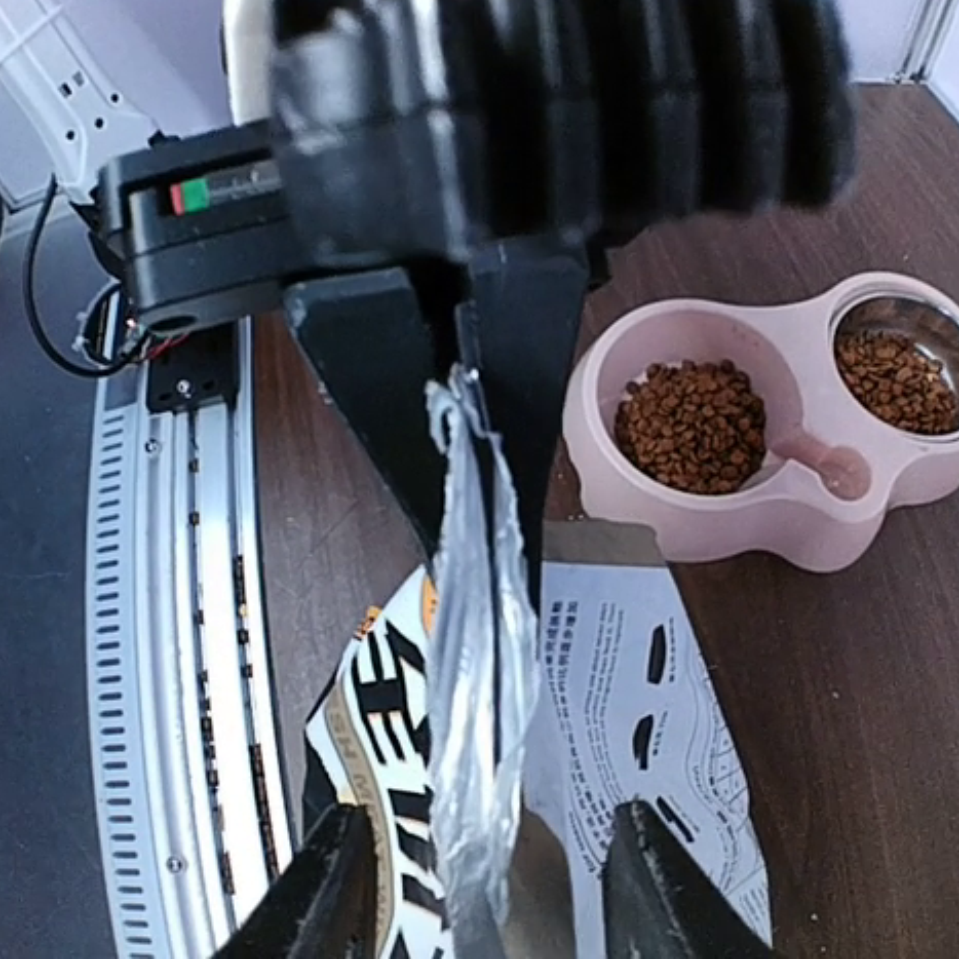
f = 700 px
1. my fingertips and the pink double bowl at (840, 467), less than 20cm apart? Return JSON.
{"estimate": false}
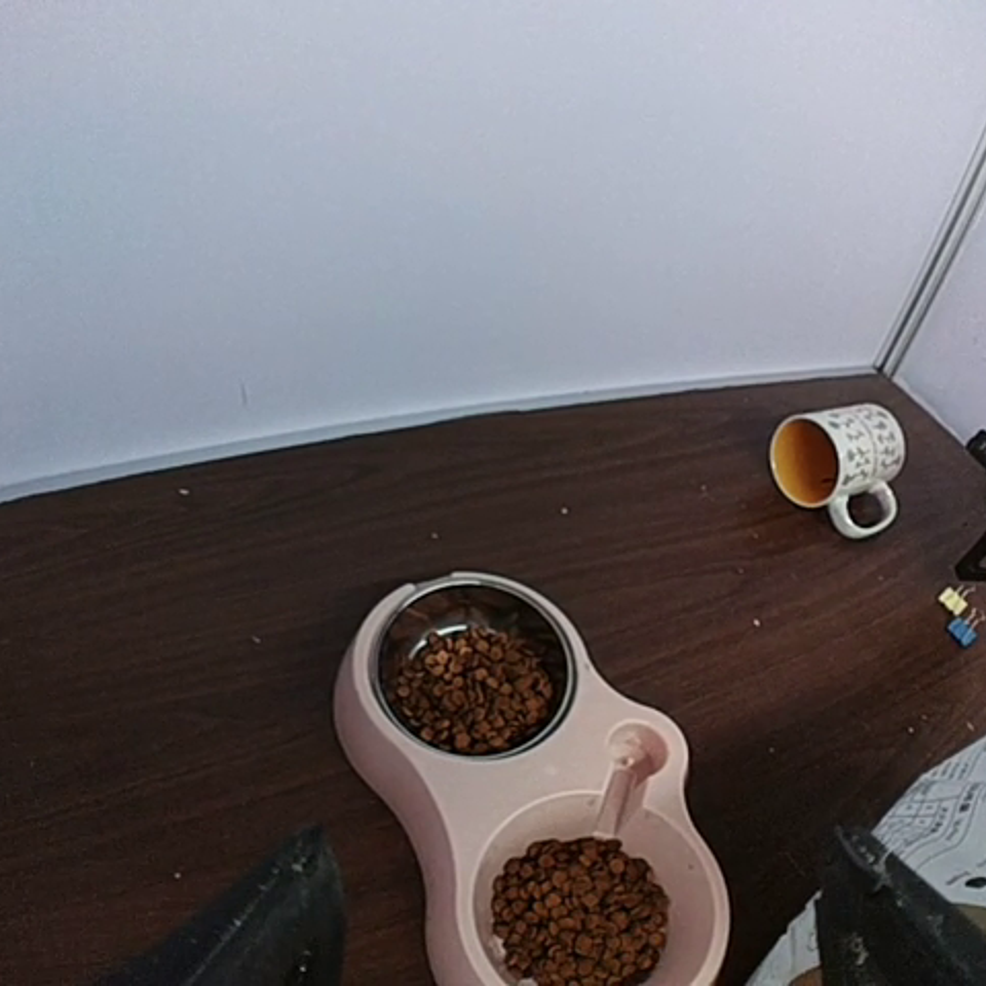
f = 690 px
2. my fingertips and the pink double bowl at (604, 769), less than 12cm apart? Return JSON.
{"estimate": false}
